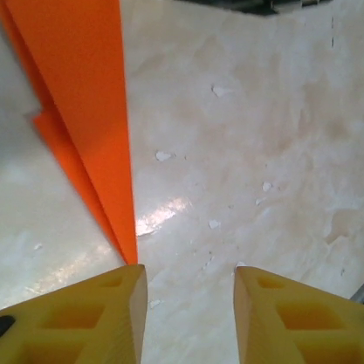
Measured at the fingertips, my distance to the paper plane at (80, 76) is 4.1 in.
